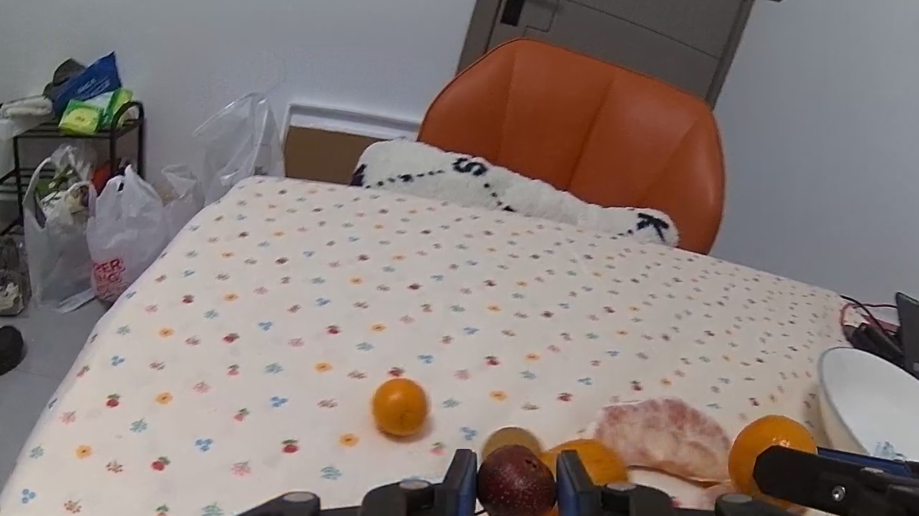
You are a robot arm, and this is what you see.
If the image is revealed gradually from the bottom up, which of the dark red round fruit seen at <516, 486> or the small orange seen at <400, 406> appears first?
the dark red round fruit
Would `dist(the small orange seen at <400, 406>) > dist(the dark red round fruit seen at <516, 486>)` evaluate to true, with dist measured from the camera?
yes
